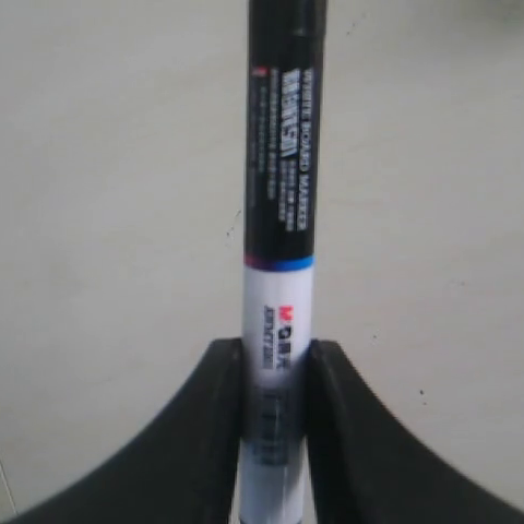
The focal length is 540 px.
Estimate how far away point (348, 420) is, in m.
0.083
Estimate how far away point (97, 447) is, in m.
0.365
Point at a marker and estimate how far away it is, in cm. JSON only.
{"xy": [287, 27], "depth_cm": 9.0}
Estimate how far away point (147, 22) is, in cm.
30.5
